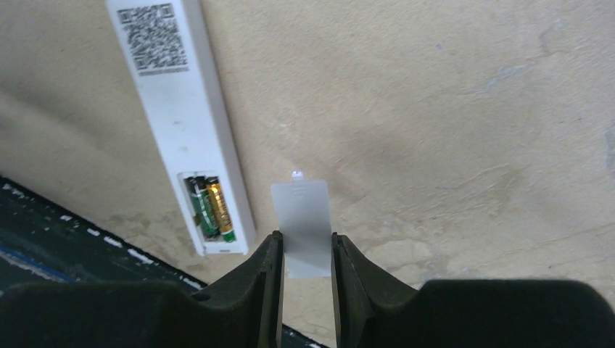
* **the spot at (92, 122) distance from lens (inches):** 7.3
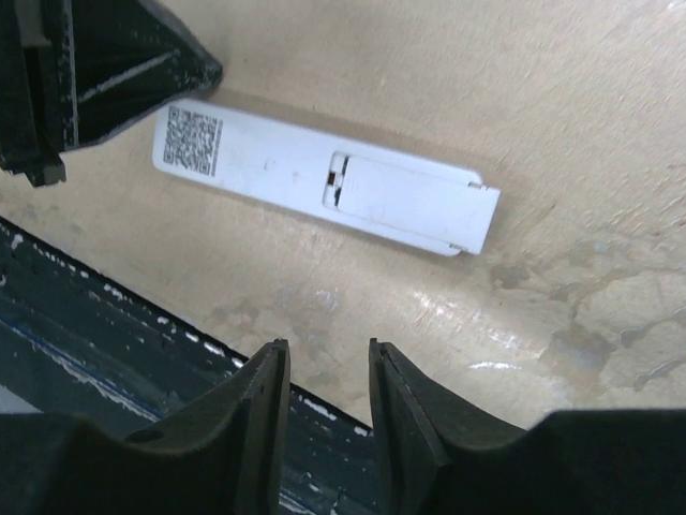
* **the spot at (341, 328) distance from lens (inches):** 9.2
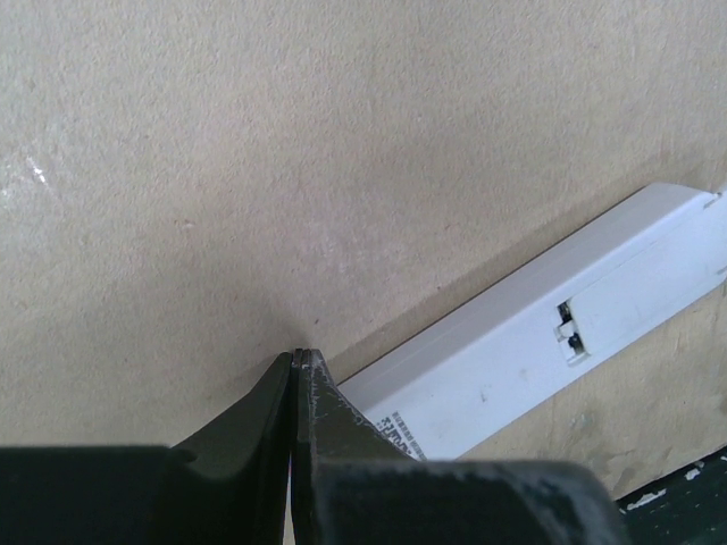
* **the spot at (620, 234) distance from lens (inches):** 6.0
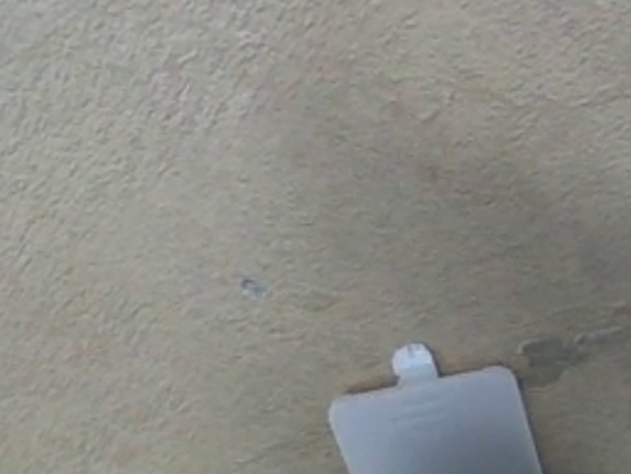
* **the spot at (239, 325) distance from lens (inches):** 5.1
